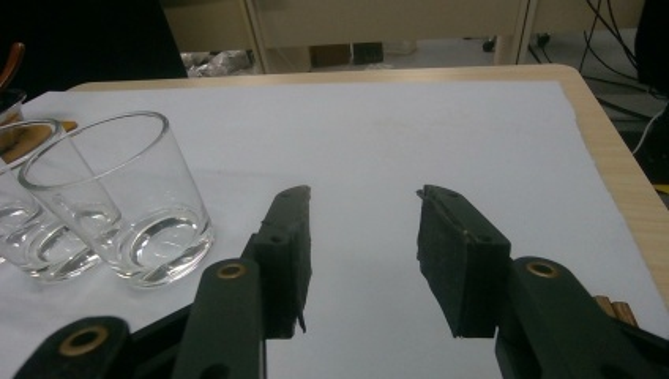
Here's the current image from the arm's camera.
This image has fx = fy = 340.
Which would the camera see as farther away: the surface at x=373, y=258 or the surface at x=317, y=89?
Answer: The surface at x=317, y=89 is further.
What's the camera's distance to the surface at x=93, y=310? No need to be exact.
Answer: It's about 20 cm away.
Pick the nearer of the surface at x=330, y=261 and the surface at x=578, y=75.
Answer: The surface at x=330, y=261 is nearer the lens.
Give me the difference in range between the surface at x=551, y=239 and the surface at x=283, y=242, the first being farther. No need to be exact.
Answer: The surface at x=551, y=239 sits 12 cm further back.
